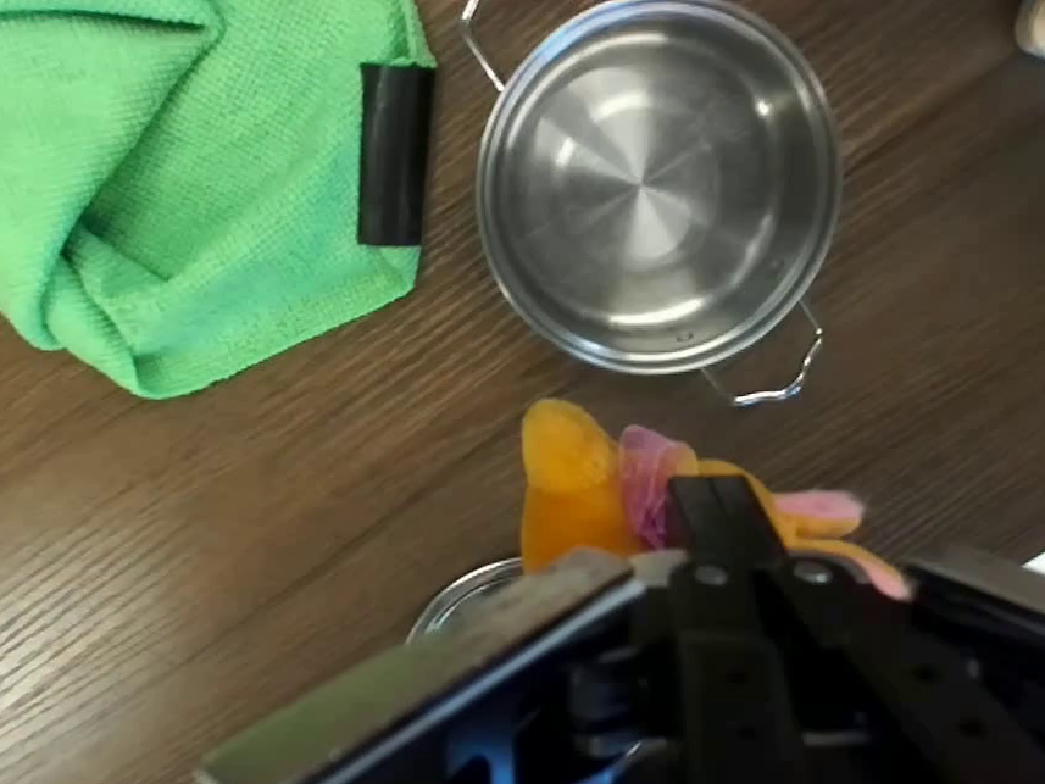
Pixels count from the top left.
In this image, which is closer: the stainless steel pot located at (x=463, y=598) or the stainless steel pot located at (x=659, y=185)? The stainless steel pot located at (x=659, y=185).
